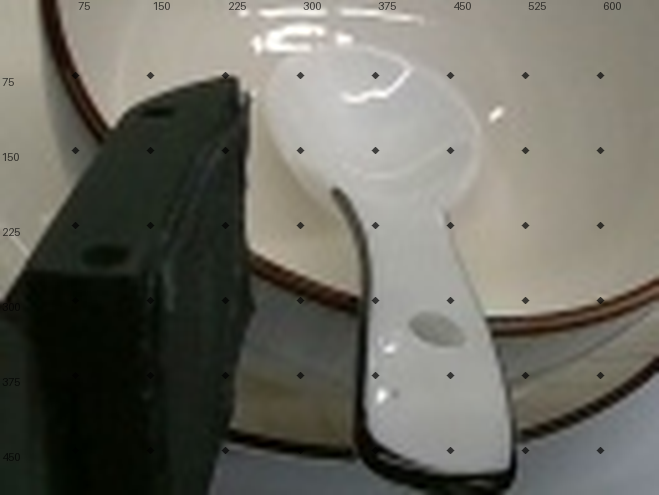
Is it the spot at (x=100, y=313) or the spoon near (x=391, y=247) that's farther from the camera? The spoon near (x=391, y=247).
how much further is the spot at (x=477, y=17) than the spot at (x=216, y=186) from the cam Approx. 12.4 centimetres.
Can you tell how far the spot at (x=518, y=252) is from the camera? Approx. 20.0 centimetres.
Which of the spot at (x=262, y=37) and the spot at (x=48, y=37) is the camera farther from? The spot at (x=262, y=37).
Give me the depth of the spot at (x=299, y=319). Approx. 14.4 centimetres.
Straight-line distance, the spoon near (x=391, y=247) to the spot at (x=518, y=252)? Approx. 6.2 centimetres.
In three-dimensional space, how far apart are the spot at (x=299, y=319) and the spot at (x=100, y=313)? Approx. 7.0 centimetres.
